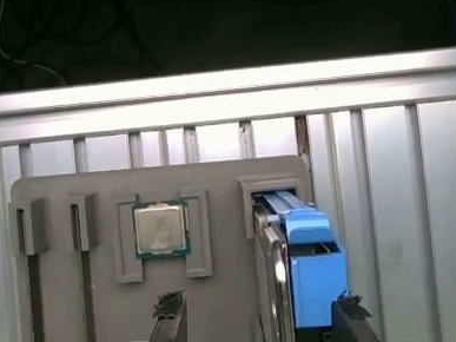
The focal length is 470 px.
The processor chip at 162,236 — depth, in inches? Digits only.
12.3

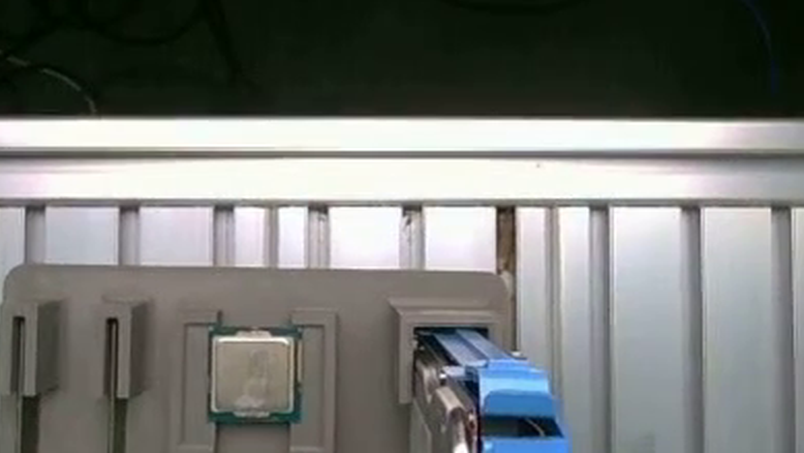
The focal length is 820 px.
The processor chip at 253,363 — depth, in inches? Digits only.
12.7

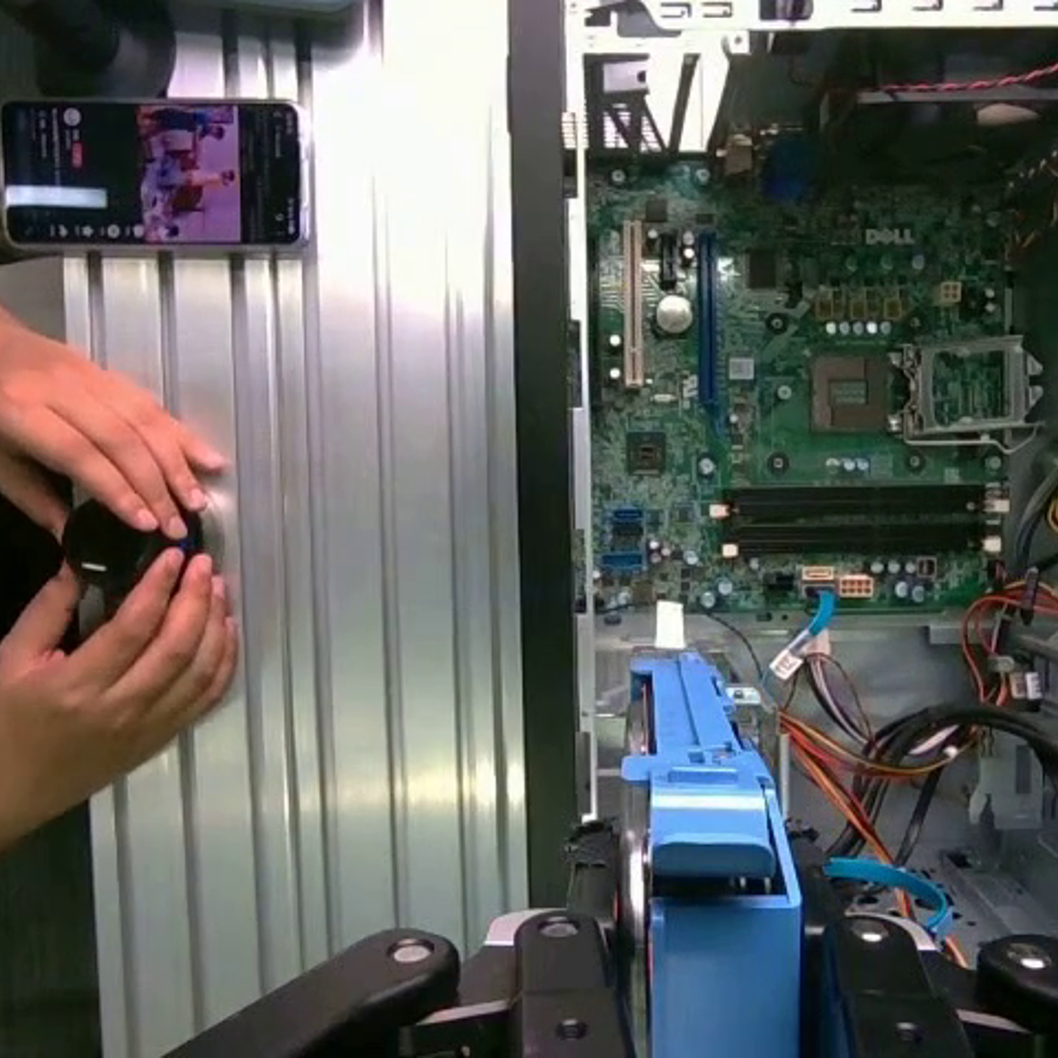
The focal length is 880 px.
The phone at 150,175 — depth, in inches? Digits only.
18.4

